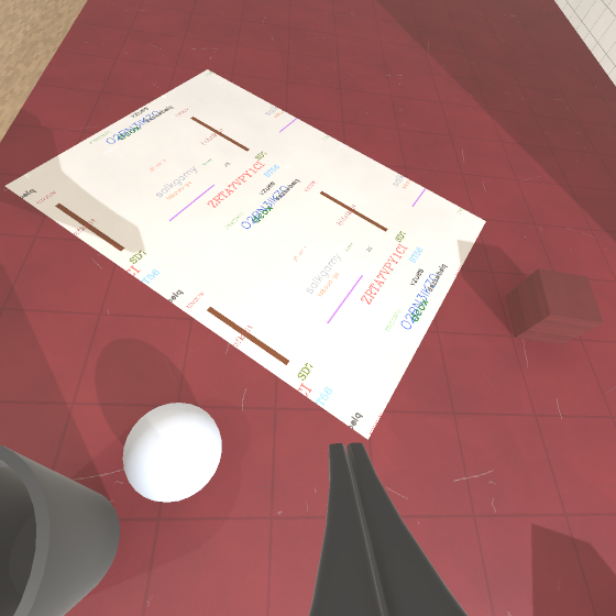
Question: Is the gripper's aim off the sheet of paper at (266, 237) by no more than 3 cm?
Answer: no

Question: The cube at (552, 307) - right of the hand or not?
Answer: yes

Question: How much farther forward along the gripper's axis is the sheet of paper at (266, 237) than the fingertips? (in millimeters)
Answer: To be level with the sheet of paper at (266, 237), the gripper must still advance 179 mm.

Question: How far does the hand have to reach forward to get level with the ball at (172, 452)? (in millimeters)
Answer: Moving straight along its axis, the tool tip reaches the level of the ball at (172, 452) after 50 mm.

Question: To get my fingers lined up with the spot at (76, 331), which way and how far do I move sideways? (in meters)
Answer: Seen from the wrist camera, the spot at (76, 331) is offset from the fingertips by 0.143 m to the left.

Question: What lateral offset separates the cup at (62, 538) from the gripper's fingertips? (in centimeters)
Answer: Relative to the jaws, the side-to-side position of the cup at (62, 538) is 7.8 cm to the left.

